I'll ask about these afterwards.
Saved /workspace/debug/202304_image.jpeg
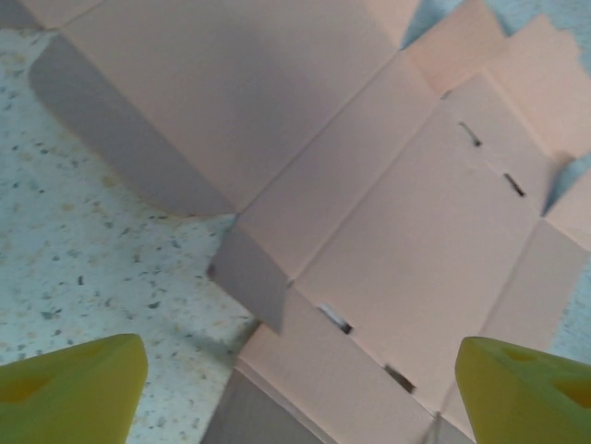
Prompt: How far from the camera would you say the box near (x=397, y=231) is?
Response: 19.9 centimetres

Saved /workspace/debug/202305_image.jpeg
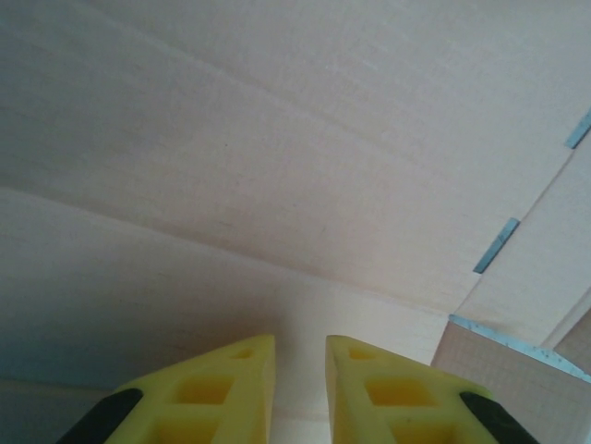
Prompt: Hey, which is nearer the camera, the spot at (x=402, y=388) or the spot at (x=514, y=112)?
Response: The spot at (x=402, y=388)

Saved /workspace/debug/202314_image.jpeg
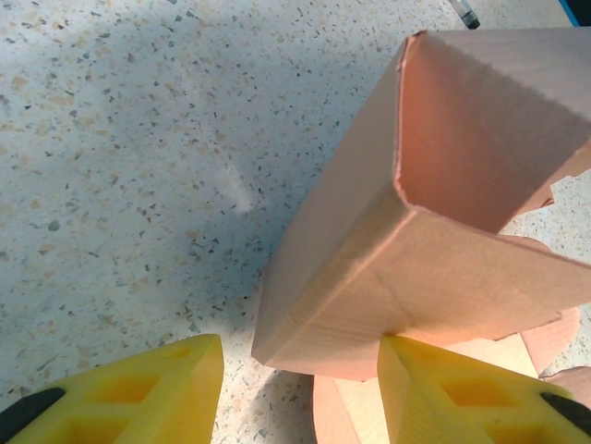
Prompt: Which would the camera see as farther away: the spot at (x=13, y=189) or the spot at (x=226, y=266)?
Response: The spot at (x=226, y=266)

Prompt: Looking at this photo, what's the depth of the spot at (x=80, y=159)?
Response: 12.3 centimetres

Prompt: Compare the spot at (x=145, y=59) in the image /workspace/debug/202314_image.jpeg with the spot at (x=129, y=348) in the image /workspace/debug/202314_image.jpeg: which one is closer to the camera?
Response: The spot at (x=129, y=348) in the image /workspace/debug/202314_image.jpeg

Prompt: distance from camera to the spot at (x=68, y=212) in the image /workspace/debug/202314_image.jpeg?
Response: 11.7 centimetres

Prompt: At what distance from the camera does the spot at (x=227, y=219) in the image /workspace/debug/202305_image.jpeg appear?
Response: 8.4 centimetres

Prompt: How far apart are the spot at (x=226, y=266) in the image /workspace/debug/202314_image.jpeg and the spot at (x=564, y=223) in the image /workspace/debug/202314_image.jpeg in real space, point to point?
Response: 31.1 centimetres

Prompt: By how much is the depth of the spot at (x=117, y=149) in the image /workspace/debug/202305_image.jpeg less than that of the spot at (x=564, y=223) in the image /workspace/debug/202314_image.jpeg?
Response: 23.6 centimetres

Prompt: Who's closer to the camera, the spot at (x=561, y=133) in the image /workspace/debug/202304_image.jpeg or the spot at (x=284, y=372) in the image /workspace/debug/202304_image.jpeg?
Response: The spot at (x=284, y=372) in the image /workspace/debug/202304_image.jpeg

